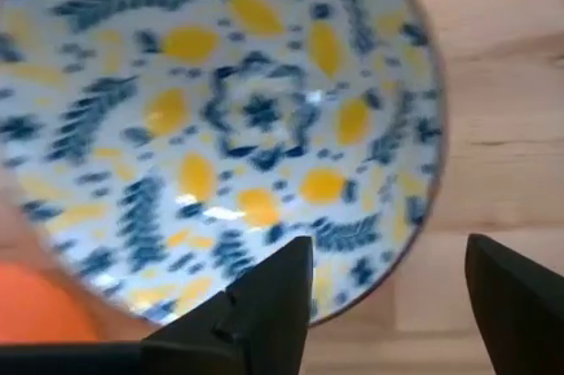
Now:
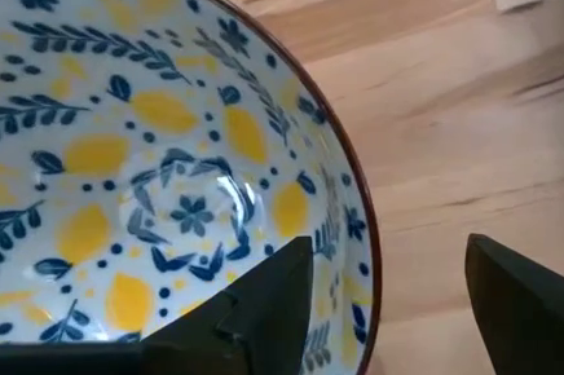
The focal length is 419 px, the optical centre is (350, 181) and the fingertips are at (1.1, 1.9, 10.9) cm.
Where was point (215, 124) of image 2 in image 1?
[300, 35]
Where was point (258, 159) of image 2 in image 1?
[329, 73]
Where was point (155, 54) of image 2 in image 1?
out of view
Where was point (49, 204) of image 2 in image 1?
[143, 80]
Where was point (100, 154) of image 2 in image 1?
[193, 43]
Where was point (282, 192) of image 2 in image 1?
[346, 105]
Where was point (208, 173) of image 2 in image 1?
[283, 78]
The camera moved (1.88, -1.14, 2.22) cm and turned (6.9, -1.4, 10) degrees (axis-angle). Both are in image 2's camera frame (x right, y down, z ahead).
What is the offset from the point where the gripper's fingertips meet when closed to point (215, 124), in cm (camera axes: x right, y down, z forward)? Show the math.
Same point in image 1: (300, 35)
Lens distortion: small
Without the rotation = (300, 35) rotated by (-6.9, 1.4, -10) degrees = (292, 99)
Disparity in x = 292 − 215 = 77 px
Pixels from centre = 292 − 350 = -58 px
Depth = (focal length × move right − pixels from centre × move ahead) / disparity = (419 × 1.88 − (-58) × 2.22) / 77 = (787.72 − (-128.76)) / 77 = 916.48 / 77 = 11.9 cm
Right of the camera = (x − centre x) × depth / focal length = (215 − 350) × 11.9 / 419 = -3.8 cm
Down from the camera = (y − centre y) × depth / focal length = (124 − 181) × 11.9 / 419 = -1.6 cm
From the fingertips = (right, down, depth) − fingertips = (-3.8, -1.6, 11.9) − (1.1, 1.9, 10.9) = (-4.9, -3.5, 1.0) cm
Between the fingers? no
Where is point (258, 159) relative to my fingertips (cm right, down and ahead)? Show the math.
Same point in image 1: (329, 73)
Lens distortion: small
Without the rotation = (329, 73) rotated by (-6.9, 1.4, -10) degrees = (326, 130)
Disparity in x = 326 − 258 = 68 px
Pixels from centre = 326 − 350 = -24 px
Depth = (focal length × move right − pixels from centre × move ahead) / disparity = (419 × 1.88 − (-24) × 2.22) / 68 = (787.72 − (-53.28)) / 68 = 841 / 68 = 12.4 cm
Right of the camera = (x − centre x) × depth / focal length = (258 − 350) × 12.4 / 419 = -2.7 cm
Down from the camera = (y − centre y) × depth / focal length = (159 − 181) × 12.4 / 419 = -0.7 cm
From the fingertips = (right, down, depth) − fingertips = (-2.7, -0.7, 12.4) − (1.1, 1.9, 10.9) = (-3.8, -2.6, 1.5) cm
Between the fingers? no
